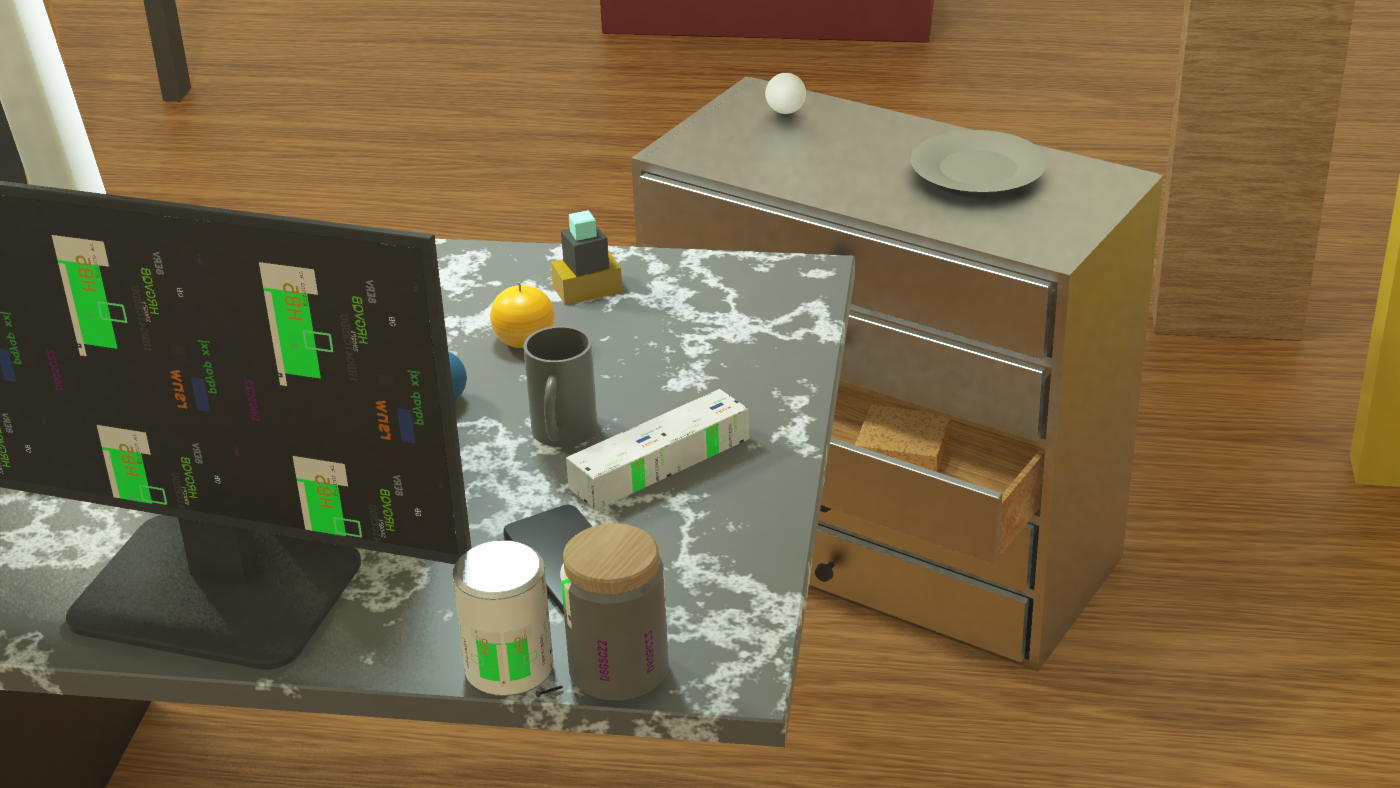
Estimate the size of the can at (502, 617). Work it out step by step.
Real size ≈ 12.7 cm
Edge pixels: (495, 541), (511, 695)
Size in pixels = √((511 - 495)² + (695 - 541)²) = 155 px
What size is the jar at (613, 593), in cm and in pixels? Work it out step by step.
Real size ≈ 14.4 cm
Edge pixels: (609, 524), (620, 700)
Size in pixels = √((620 - 609)² + (700 - 524)²) = 176 px
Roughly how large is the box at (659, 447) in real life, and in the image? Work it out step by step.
Real size ≈ 18.9 cm
Edge pixels: (570, 488), (747, 409)
Size in pixels = √((747 - 570)² + (488 - 409)²) = 194 px
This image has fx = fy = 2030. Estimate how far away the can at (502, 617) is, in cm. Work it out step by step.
Depth = focal length · real size / size in pixels = 2030 · 12.7 / 155 = 166.3 cm
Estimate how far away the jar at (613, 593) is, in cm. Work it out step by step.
Depth = focal length · real size / size in pixels = 2030 · 14.4 / 176 = 166.1 cm
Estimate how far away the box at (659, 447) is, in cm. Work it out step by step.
Depth = focal length · real size / size in pixels = 2030 · 18.9 / 194 = 197.8 cm
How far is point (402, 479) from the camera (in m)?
1.647
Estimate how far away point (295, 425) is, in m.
1.649
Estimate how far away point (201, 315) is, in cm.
161.4
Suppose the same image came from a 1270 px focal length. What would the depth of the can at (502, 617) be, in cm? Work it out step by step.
Depth = focal length · real size / size in pixels = 1270 · 12.7 / 155 = 104.1 cm
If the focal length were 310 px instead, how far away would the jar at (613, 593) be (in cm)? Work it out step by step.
Depth = focal length · real size / size in pixels = 310 · 14.4 / 176 = 25.4 cm
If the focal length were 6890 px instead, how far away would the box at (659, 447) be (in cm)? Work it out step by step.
Depth = focal length · real size / size in pixels = 6890 · 18.9 / 194 = 671.2 cm
